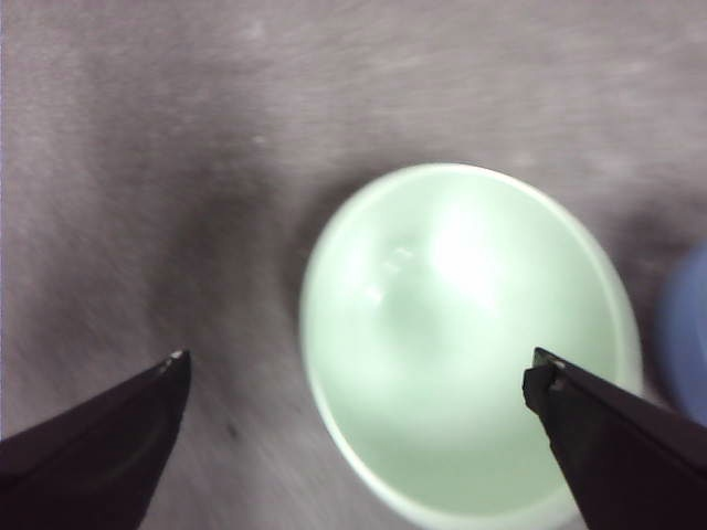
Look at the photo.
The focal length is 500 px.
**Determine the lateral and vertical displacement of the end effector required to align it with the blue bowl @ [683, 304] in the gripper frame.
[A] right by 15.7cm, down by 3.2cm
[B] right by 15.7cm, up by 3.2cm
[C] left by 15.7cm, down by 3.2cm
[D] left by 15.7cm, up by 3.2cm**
[A] right by 15.7cm, down by 3.2cm

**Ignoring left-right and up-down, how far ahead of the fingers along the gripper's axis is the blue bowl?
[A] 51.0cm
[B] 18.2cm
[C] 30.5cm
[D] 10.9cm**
[D] 10.9cm

